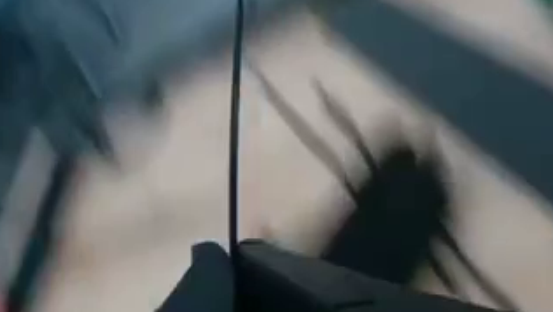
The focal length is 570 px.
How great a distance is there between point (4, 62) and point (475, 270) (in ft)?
11.02

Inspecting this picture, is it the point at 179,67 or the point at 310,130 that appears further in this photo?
the point at 179,67

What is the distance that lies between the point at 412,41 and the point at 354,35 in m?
0.06

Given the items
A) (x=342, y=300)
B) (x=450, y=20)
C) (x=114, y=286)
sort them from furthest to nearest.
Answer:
(x=114, y=286), (x=450, y=20), (x=342, y=300)

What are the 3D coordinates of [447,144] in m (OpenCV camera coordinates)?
(0.095, -0.006, 0.345)

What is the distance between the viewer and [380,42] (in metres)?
0.42

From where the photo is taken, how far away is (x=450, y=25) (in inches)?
15.13

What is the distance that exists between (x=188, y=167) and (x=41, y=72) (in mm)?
3075

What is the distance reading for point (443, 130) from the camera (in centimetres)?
35.2

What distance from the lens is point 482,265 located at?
294 mm

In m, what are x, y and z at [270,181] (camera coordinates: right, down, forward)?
(-0.006, 0.019, 0.437)

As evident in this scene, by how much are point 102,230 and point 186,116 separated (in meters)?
0.15

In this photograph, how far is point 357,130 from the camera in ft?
1.32

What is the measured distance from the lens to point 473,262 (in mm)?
297

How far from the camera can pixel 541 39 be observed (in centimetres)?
33.6

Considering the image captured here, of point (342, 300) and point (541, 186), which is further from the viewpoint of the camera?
point (541, 186)

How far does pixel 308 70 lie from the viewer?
0.48 meters

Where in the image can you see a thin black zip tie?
(233,123)
